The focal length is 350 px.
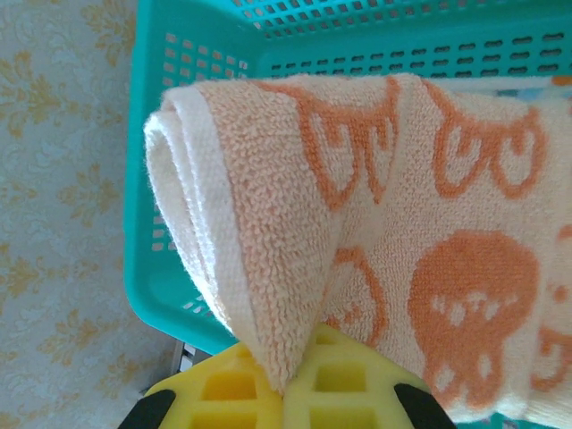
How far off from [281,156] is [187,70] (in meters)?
0.237

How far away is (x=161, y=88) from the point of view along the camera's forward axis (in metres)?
0.261

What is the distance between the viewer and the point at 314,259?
74mm

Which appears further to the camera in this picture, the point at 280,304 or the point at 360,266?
the point at 360,266

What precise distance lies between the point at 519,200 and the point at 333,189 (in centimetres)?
7.1

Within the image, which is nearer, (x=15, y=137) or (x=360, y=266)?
(x=360, y=266)

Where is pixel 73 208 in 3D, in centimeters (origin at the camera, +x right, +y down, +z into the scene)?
(-17.9, -0.6, 30.0)

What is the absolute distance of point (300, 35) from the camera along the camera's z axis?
282 mm

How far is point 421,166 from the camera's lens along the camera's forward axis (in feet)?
0.339

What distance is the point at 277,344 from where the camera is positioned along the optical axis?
67mm

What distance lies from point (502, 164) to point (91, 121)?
0.980 feet

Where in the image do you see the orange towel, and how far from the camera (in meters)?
(402,231), 0.106 meters

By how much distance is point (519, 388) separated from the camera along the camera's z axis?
11.9cm

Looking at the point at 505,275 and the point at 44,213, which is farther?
the point at 44,213

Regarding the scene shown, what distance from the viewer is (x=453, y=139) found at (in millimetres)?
104

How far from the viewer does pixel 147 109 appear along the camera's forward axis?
0.840 feet

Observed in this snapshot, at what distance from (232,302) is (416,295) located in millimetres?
66

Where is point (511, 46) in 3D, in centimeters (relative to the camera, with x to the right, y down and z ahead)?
(14.3, -10.5, 21.6)

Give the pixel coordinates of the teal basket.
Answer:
(143, 180)
